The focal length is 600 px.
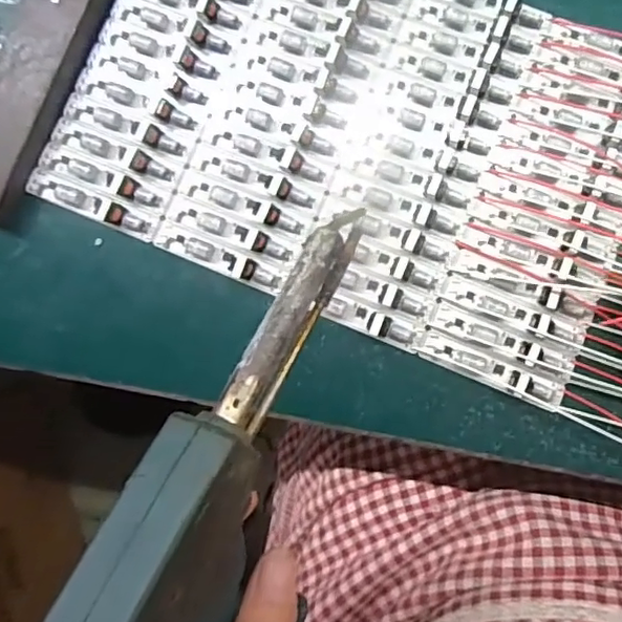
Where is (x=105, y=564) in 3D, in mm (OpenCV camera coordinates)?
(-54, 69, 192)

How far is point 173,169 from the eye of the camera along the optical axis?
13.12 inches

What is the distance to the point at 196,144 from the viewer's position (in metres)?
0.330

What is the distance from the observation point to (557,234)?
0.947ft

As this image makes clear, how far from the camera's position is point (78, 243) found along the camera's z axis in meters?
0.350

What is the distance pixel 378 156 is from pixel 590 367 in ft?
0.506

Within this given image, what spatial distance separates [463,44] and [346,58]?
2.47 inches

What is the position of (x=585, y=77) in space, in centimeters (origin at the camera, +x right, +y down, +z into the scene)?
(14.4, -12.3, 28.2)

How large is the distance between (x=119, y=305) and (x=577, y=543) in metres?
0.282

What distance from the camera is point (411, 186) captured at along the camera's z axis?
30.4 centimetres

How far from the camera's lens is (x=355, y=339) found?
0.314m

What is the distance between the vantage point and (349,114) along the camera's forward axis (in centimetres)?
31.3

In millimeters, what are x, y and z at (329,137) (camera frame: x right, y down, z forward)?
(13, -94, 314)

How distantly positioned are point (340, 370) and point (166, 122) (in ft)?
0.528

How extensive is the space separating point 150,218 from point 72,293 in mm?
59

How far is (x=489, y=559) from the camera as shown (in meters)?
0.344

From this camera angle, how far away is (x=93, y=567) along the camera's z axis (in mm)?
193
